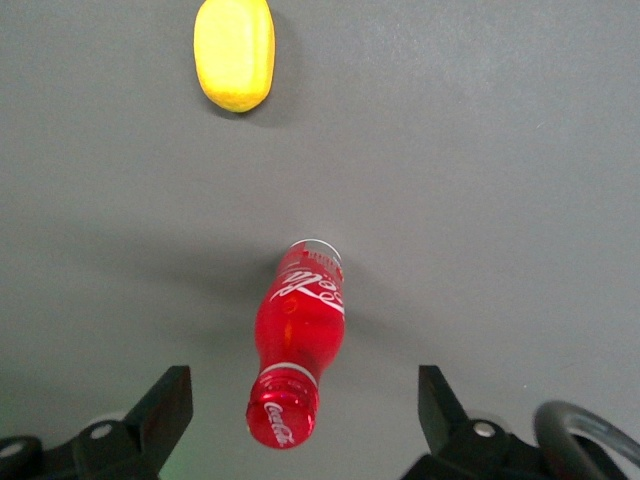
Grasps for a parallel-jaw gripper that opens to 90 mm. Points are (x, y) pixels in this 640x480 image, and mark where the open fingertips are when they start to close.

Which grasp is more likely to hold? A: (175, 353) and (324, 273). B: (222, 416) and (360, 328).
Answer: B

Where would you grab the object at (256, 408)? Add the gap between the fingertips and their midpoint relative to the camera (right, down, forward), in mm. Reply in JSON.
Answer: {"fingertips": [[235, 351], [345, 366]], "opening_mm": 48, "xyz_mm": [-14, 51, 166]}

